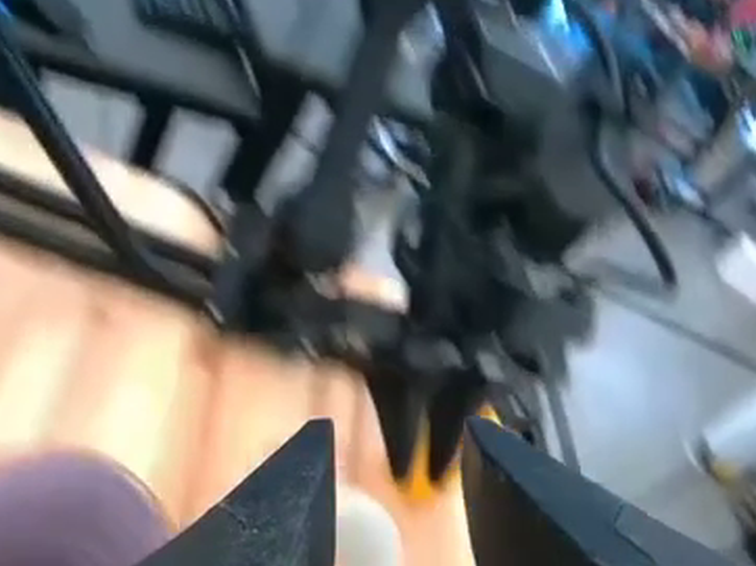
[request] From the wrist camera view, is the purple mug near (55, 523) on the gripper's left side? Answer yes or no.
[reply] Yes
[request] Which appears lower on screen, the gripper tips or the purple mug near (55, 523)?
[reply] In the shot, the purple mug near (55, 523) appears lower than the gripper tips.
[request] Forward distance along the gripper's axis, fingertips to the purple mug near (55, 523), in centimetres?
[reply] It's 12.3 cm.
